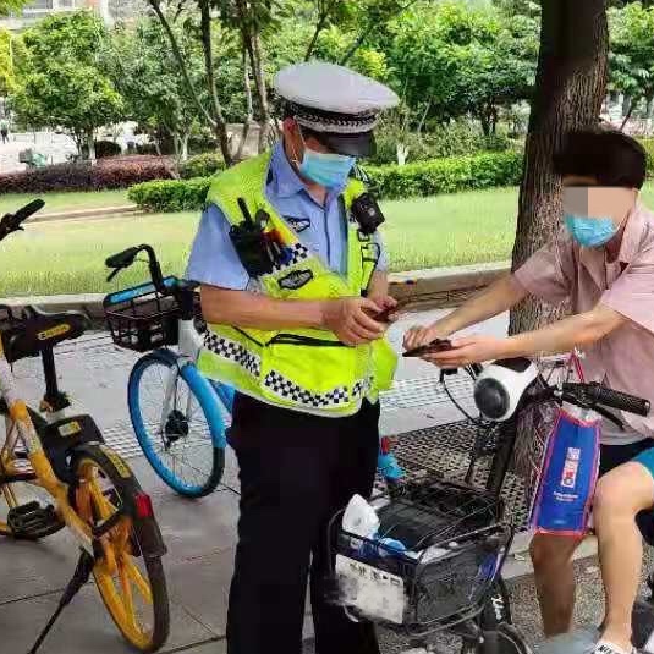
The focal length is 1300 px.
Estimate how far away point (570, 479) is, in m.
3.170
